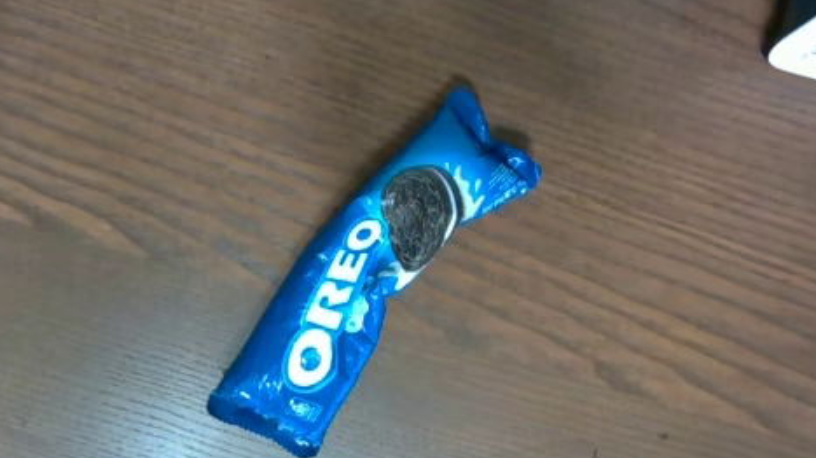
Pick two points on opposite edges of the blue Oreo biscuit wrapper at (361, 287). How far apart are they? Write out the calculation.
Physical size: about 18.7 cm
Edge pixels: (248, 427), (490, 131)
Apparent size = sqrt((490 - 248)^2 + (427 - 131)^2) = 382 px
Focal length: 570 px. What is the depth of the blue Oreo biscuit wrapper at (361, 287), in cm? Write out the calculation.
Depth = focal length * physical size / apparent size = 570 * 18.7 / 382 = 27.9 cm
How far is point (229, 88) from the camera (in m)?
0.288
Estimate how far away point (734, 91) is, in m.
0.292
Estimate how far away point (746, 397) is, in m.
0.303
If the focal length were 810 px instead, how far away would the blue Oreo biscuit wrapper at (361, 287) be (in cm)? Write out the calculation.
Depth = focal length * physical size / apparent size = 810 * 18.7 / 382 = 39.7 cm
